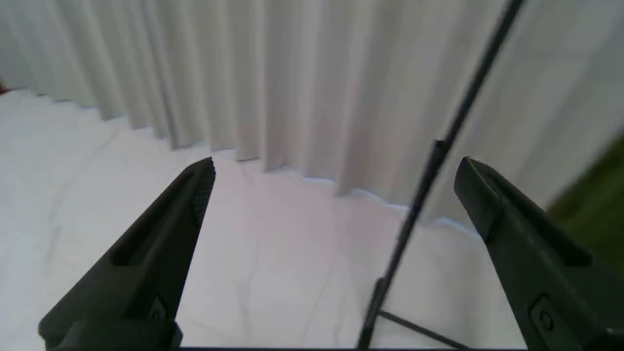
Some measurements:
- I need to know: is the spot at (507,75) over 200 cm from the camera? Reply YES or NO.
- NO.
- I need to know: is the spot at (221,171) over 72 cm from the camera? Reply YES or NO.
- YES.
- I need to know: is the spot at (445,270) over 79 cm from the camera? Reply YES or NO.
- YES.
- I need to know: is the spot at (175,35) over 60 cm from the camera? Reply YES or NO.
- YES.
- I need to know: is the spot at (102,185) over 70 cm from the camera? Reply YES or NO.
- YES.
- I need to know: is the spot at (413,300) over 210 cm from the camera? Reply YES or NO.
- NO.
